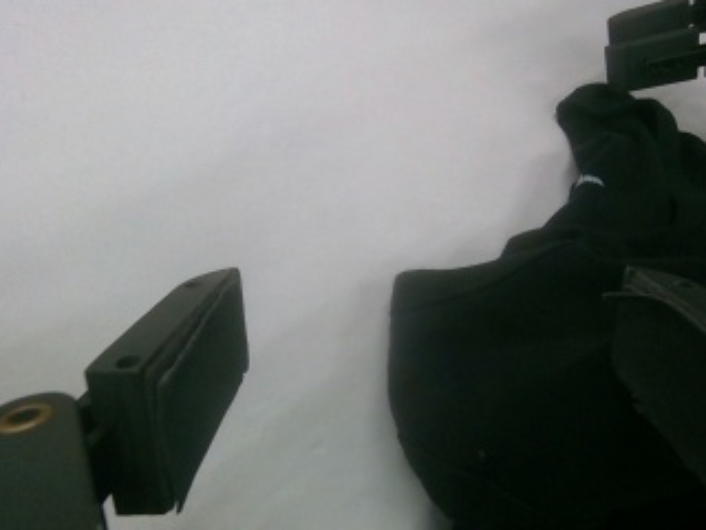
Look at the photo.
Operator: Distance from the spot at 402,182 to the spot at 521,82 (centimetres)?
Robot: I get 11.9 centimetres.
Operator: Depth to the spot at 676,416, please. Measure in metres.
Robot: Approximately 0.078 metres.
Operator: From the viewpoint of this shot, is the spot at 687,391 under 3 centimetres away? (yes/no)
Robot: No.
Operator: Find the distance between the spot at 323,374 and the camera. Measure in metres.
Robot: Around 0.165 metres.
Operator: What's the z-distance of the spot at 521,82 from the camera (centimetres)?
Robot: About 27.7 centimetres.
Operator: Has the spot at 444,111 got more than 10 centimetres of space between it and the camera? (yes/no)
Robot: Yes.
